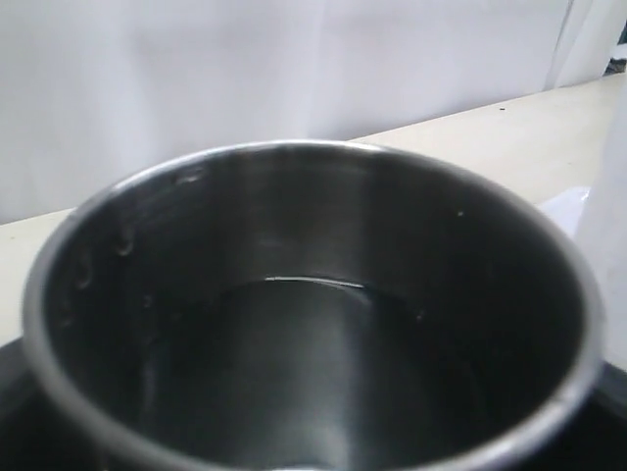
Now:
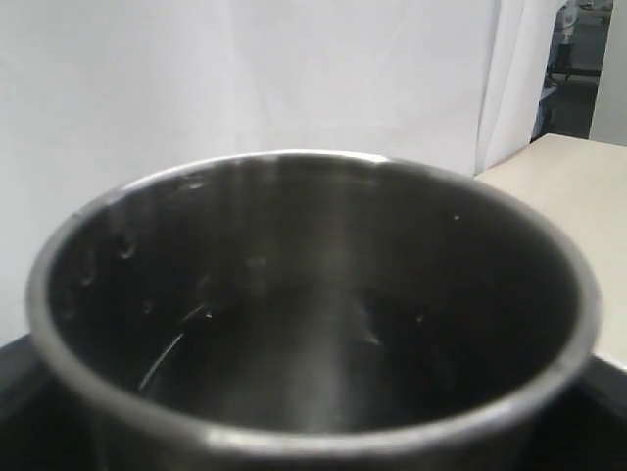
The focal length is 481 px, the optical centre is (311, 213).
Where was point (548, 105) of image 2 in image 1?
hidden
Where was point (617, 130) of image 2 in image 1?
out of view
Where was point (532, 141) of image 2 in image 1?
[605, 75]
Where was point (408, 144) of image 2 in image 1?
[488, 30]
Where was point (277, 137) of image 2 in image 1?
out of view
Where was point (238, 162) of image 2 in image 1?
moved
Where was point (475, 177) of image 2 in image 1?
[544, 93]
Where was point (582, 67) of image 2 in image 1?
out of view
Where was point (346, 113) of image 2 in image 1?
out of view
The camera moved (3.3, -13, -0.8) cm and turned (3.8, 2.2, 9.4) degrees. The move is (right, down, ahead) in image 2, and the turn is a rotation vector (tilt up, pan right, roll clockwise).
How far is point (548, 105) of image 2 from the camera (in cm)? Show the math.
In image 1: hidden, so can't triangulate
Estimated depth ~ 296.5 cm
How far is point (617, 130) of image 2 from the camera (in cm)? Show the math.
In image 1: out of view, so can't triangulate
Estimated depth ~ 210.7 cm
